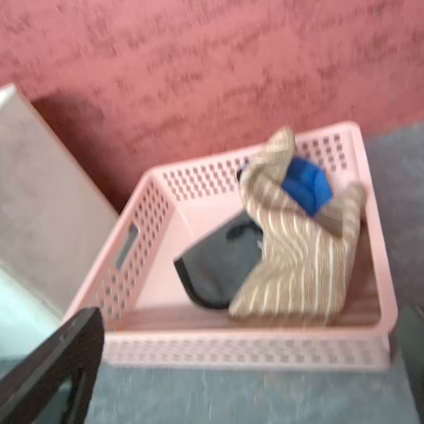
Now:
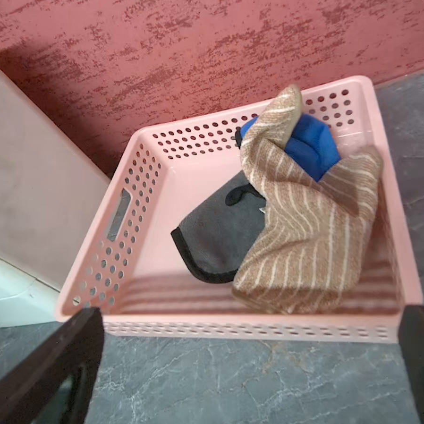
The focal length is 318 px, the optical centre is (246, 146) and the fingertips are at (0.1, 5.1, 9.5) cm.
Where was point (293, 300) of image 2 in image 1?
[284, 322]
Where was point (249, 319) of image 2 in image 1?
[240, 334]
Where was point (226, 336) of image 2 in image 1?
[220, 367]
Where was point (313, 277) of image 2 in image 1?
[302, 300]
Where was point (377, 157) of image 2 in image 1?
[361, 190]
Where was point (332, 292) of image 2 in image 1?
[319, 315]
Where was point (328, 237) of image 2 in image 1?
[315, 258]
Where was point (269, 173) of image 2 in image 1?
[265, 203]
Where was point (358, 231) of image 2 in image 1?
[341, 253]
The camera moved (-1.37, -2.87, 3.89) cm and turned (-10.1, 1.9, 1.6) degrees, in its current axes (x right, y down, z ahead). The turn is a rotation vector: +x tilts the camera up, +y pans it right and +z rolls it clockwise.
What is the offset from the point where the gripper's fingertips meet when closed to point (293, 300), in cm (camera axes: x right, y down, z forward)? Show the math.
Match in image 1: (284, 322)
Lens distortion: small
Corrected for the turn = (284, 322) rotated by (10.1, -1.9, -1.6) degrees = (275, 253)
Shift in y = 253 - 300 = -47 px
Pixels from centre = 253 - 146 = 107 px
Depth = (focal length * move down - pixels from centre * move ahead) / shift = (318 * (-2.87) - 107 * 3.89) / (-47) = (-912.66 - 416.23) / (-47) = -1328.89 / (-47) = 28.3 cm
Right of the camera: about 4.2 cm
Down from the camera: about 12.8 cm
Offset = (right, down, depth) - fingertips = (4.2, 12.8, 28.3) - (0.1, 5.1, 9.5) = (4.1, 7.7, 18.8) cm
If I closed now, would that point be between the fingertips? no
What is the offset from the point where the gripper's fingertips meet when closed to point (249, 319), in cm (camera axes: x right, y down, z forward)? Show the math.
Match in image 1: (240, 334)
Lens distortion: small
Corrected for the turn = (240, 334) rotated by (10.1, -1.9, -1.6) degrees = (234, 265)
Shift in y = 265 - 319 = -54 px
Pixels from centre = 265 - 146 = 119 px
Depth = (focal length * move down - pixels from centre * move ahead) / shift = (318 * (-2.87) - 119 * 3.89) / (-54) = (-912.66 - 462.91) / (-54) = -1375.57 / (-54) = 25.5 cm
Right of the camera: about 0.2 cm
Down from the camera: about 12.9 cm
Offset = (right, down, depth) - fingertips = (0.2, 12.9, 25.5) - (0.1, 5.1, 9.5) = (0.1, 7.8, 16.0) cm
If I closed now, would that point be between the fingertips? no
